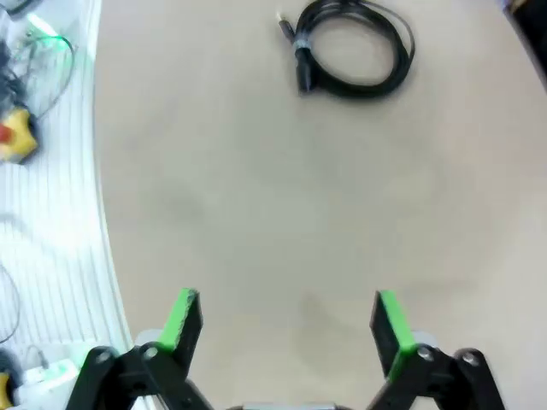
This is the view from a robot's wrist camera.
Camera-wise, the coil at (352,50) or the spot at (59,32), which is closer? the coil at (352,50)
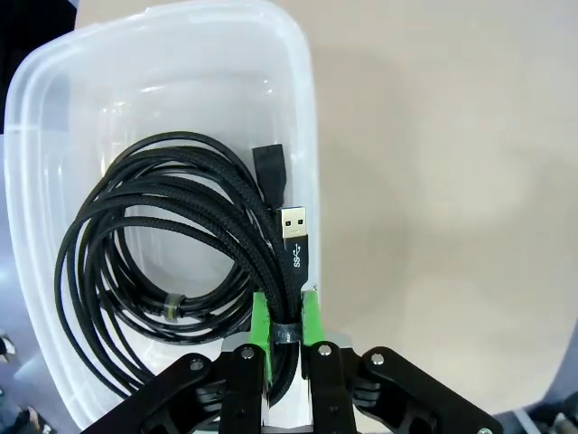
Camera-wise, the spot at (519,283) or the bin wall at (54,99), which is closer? the bin wall at (54,99)
